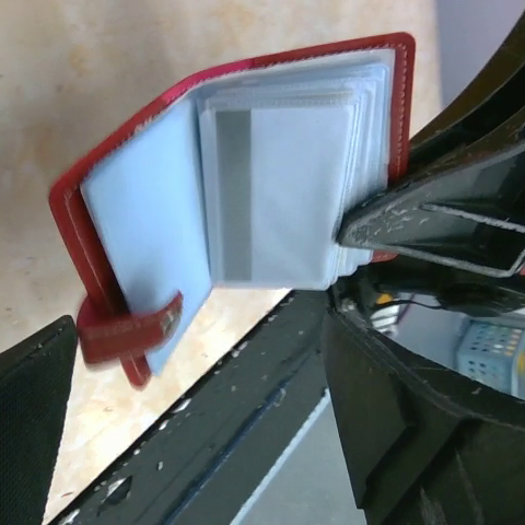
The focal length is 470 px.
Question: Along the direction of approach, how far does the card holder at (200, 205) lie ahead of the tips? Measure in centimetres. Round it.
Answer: 6

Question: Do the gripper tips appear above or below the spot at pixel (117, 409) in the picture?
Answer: Above.

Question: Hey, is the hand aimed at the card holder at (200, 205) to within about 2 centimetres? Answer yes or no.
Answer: Yes.

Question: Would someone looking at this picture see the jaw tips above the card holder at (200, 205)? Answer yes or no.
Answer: No.

